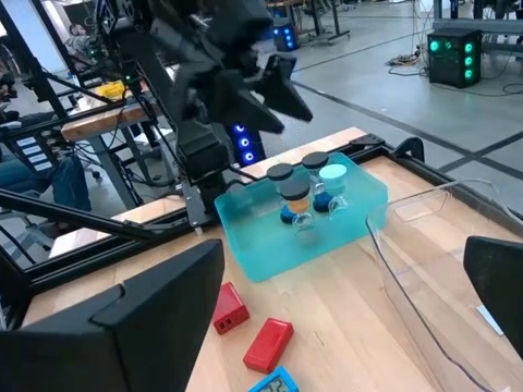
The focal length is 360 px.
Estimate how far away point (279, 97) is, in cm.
42.6
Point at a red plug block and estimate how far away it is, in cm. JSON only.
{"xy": [231, 314], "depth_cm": 45.5}
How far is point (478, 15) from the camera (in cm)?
335.3
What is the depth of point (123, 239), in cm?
66.8
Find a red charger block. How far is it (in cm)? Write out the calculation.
Position in the image: (269, 343)
Opposite edges: (255, 369), (281, 321)
Size in the image = sqrt((281 - 255)^2 + (369 - 321)^2) = 55 px
Actual size ≈ 6.1 cm
Distance from the camera = focal length * actual size / size in the image = 360 * 6.1 / 55 = 39.9 cm
